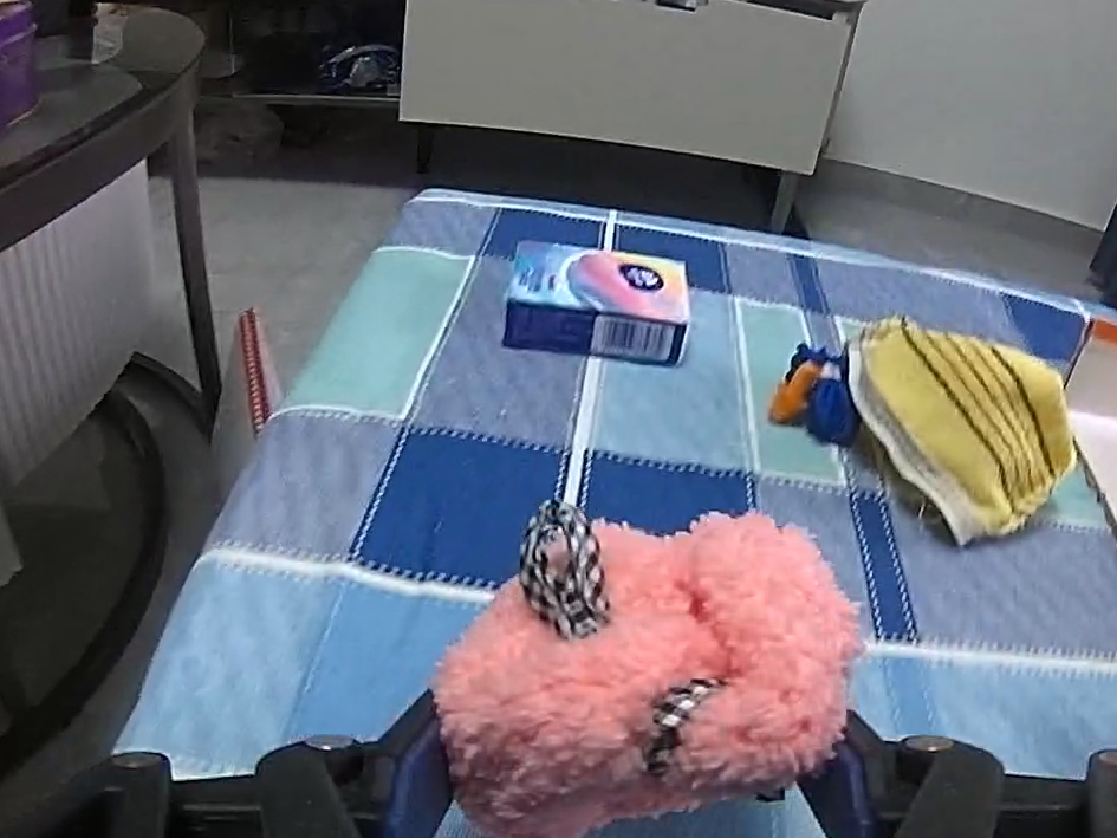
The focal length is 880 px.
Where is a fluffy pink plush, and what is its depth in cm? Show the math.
Position in the image: (741, 603)
Opposite edges: (441, 723), (854, 611)
Span in the image = sqrt((854 - 441)**2 + (723 - 611)**2) = 428 px
Physical span ~ 6.1 cm
Depth = focal length * physical span / span in the image = 880 * 6.1 / 428 = 12.5 cm
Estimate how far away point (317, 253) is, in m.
1.19
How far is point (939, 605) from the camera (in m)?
0.28
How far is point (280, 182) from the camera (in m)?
1.36
